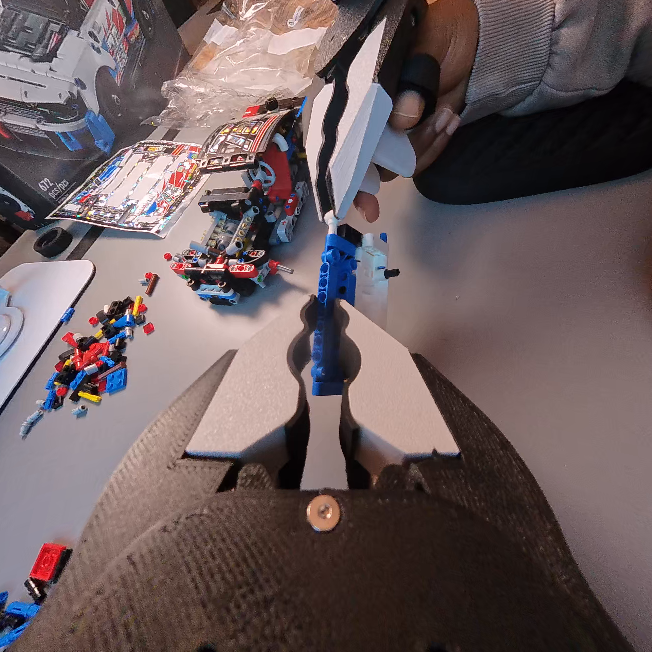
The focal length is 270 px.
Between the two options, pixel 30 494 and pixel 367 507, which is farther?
pixel 30 494

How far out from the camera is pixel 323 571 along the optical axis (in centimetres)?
4.3

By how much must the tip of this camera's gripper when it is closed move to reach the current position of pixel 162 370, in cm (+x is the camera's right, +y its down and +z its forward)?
(-13.5, 5.1, 7.4)

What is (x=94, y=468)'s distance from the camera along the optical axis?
0.198m

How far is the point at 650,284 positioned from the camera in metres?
0.166

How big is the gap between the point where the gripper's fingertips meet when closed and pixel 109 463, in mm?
199

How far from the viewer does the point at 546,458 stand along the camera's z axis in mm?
139

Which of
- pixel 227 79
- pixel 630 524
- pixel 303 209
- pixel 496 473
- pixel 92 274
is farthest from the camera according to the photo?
pixel 227 79

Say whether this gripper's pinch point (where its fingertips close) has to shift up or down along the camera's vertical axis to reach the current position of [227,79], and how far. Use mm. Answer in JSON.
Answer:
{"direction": "up", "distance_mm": 325}

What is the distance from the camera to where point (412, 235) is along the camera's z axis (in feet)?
0.755

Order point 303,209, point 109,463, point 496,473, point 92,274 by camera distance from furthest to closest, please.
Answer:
point 92,274
point 303,209
point 109,463
point 496,473

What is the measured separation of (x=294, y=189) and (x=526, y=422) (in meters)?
0.289

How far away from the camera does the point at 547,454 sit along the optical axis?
14.0cm

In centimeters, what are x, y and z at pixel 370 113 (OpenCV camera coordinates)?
(2.3, -10.8, 13.9)

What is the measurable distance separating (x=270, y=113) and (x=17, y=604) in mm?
405

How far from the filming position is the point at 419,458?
0.064 meters

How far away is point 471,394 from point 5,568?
318 millimetres

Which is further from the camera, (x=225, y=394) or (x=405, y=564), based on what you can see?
(x=225, y=394)

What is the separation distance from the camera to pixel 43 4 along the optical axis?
34.0 cm

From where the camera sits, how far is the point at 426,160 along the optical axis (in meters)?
0.217

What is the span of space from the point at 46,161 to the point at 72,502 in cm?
44.5

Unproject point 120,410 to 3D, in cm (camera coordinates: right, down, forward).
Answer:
(-16.4, 6.7, 21.7)

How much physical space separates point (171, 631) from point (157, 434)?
0.039m

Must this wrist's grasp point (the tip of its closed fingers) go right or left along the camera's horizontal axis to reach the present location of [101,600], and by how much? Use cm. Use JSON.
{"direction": "left", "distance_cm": 3.3}

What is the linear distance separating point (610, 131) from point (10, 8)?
24.83 inches

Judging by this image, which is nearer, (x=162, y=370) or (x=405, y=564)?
(x=405, y=564)

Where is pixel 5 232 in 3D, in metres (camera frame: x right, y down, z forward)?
(-1.634, -0.477, 1.394)
